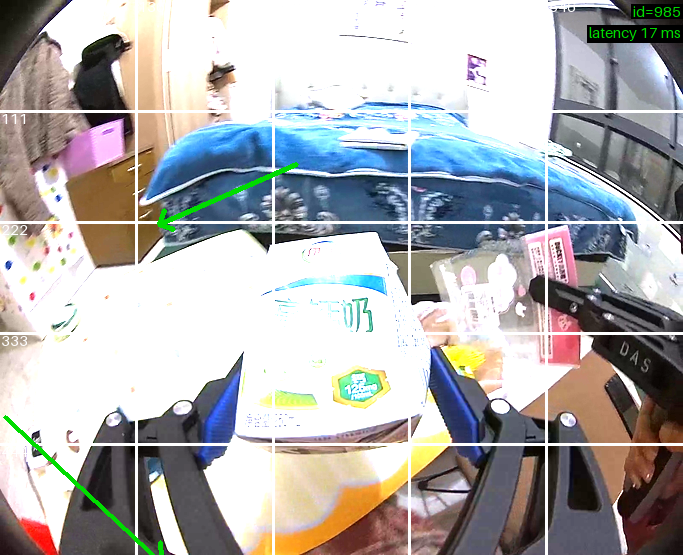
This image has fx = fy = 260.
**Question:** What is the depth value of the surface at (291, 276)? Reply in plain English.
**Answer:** 5.0 in from the camera.

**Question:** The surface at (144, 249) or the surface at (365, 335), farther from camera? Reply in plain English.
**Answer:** the surface at (144, 249)

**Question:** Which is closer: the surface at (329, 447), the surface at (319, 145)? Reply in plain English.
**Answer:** The surface at (329, 447) is closer to the camera.

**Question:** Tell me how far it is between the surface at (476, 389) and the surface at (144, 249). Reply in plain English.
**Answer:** I get 64.0 in.

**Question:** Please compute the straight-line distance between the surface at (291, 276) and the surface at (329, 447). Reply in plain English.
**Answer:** Around 3.1 in.

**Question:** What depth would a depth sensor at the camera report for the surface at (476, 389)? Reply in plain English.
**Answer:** The camera is 3.1 in from the surface at (476, 389).

